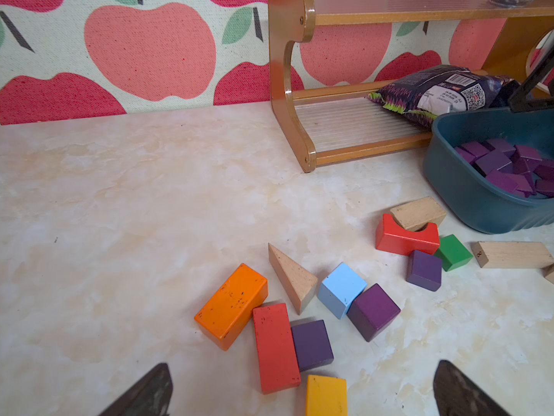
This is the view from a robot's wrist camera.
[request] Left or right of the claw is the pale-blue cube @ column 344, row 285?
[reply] right
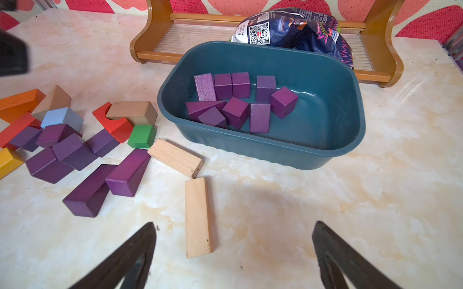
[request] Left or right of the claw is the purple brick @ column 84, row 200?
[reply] left
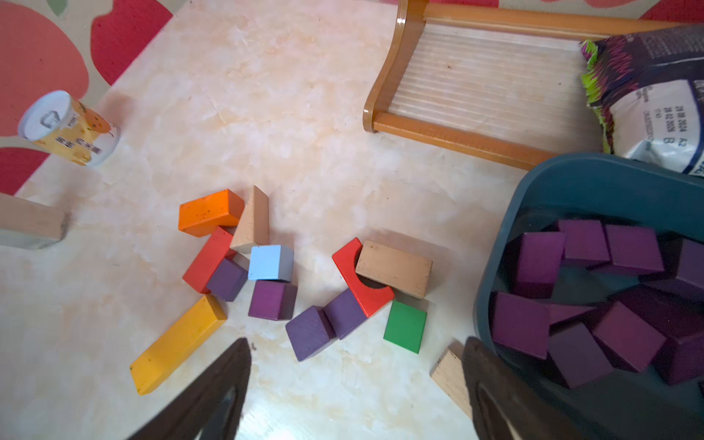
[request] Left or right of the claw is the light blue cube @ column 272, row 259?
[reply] left
